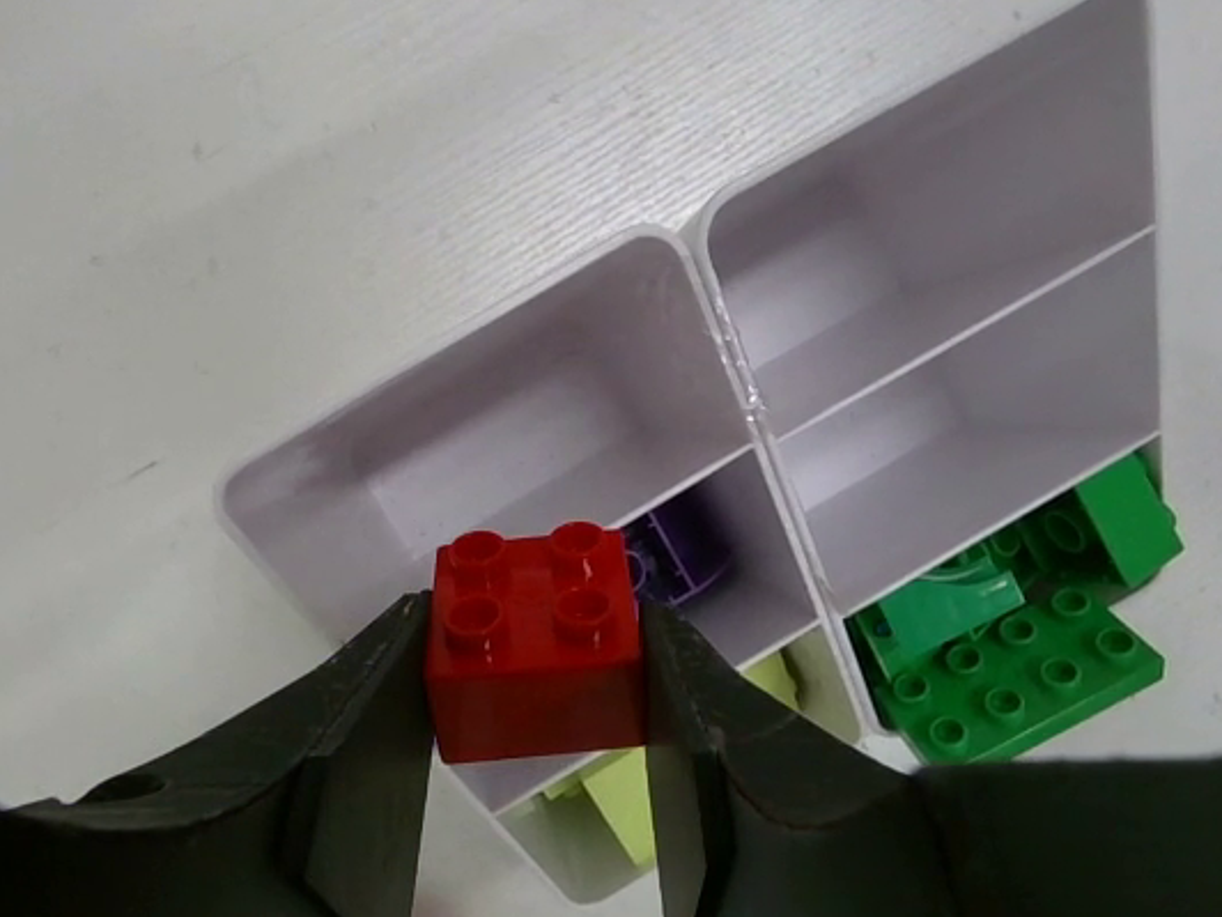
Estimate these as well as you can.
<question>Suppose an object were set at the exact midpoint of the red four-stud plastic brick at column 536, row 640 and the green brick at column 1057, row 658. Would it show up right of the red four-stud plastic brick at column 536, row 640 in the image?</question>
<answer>yes</answer>
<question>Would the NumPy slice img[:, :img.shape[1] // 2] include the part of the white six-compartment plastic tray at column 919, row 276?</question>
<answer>no</answer>
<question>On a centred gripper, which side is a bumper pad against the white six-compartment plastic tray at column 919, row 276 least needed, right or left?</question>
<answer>left</answer>
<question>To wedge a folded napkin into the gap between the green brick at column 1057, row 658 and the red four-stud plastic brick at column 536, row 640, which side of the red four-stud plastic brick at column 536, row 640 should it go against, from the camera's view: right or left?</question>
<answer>right</answer>
